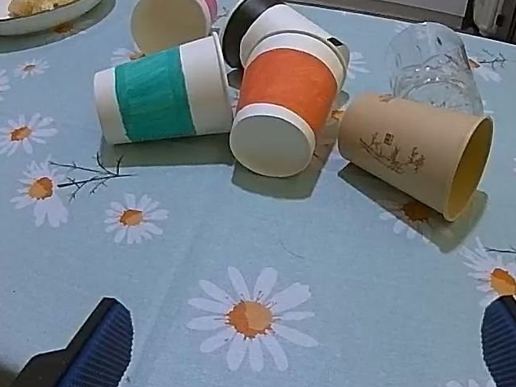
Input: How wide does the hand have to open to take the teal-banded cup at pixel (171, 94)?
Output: 5.9 cm
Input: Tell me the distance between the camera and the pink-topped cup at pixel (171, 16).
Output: 42.6 cm
